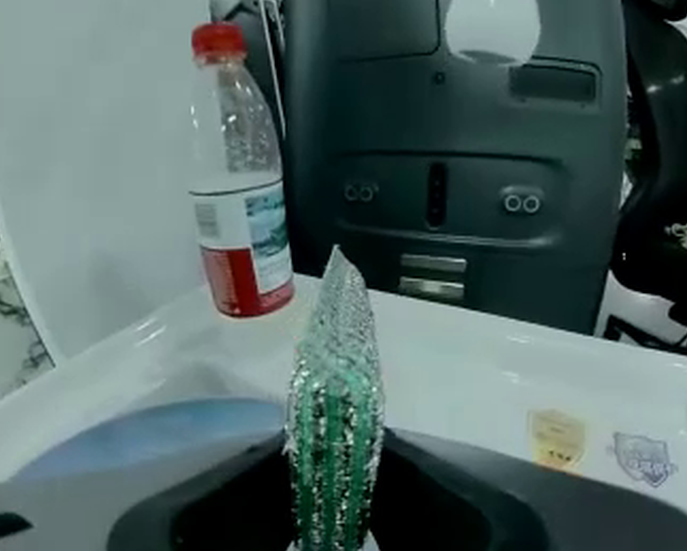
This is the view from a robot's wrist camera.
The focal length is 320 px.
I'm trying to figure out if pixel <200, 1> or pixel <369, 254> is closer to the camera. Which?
Pixel <200, 1>.
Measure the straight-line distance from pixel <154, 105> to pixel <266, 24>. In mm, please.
Roughly 634 mm.
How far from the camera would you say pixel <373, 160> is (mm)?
Roughly 454 mm.
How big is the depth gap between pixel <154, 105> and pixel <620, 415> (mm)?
Roughly 111 mm.
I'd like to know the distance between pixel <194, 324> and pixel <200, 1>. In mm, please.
Roughly 347 mm.
